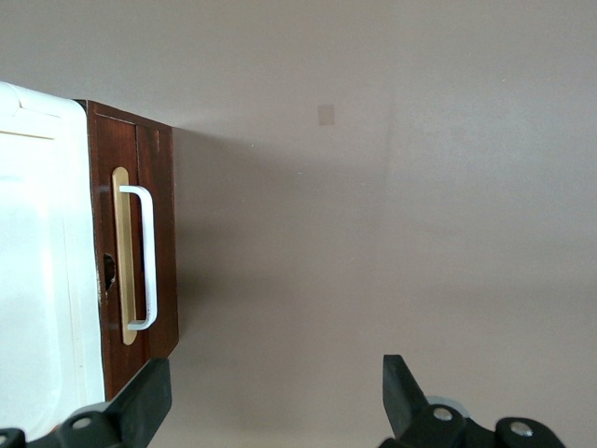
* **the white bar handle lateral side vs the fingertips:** Left.
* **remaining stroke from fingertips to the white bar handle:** 27 cm.
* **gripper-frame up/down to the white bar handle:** 5 cm up.
